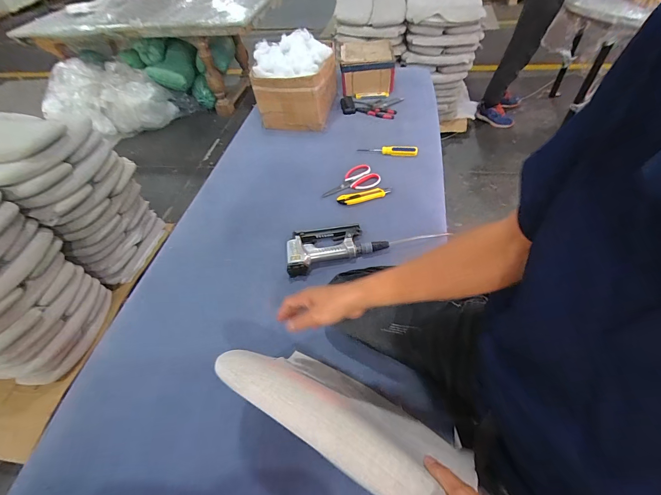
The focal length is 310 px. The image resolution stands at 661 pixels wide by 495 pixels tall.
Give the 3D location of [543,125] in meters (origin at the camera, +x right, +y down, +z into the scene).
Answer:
(1.583, -0.907, 2.271)

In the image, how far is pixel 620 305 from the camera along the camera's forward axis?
19.7cm

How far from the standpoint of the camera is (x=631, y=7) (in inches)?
59.01

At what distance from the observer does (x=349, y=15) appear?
1.809m

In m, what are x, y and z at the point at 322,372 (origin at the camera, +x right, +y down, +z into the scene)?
(-0.015, 0.241, 0.588)

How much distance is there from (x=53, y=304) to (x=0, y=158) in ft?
1.878

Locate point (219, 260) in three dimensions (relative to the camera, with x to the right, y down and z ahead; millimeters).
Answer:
(-290, 34, 796)

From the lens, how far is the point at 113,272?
1.550m

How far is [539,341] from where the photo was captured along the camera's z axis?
0.937 ft

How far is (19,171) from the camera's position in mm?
1095

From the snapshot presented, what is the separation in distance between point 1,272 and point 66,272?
22.3 centimetres

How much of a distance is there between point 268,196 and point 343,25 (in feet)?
4.731

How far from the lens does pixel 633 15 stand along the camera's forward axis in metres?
1.483

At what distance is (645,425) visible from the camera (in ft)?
0.614

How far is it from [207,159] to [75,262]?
4.420ft

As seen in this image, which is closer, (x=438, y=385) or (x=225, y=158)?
(x=438, y=385)

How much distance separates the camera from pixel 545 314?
0.911 feet

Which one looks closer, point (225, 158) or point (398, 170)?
point (398, 170)

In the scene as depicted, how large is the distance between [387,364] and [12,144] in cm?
151.1

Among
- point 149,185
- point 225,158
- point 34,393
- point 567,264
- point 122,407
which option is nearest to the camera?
point 567,264

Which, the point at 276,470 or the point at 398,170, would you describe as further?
the point at 398,170

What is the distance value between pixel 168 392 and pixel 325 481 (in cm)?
33.4

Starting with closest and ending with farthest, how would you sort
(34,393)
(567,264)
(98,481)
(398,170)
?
(567,264) → (98,481) → (398,170) → (34,393)
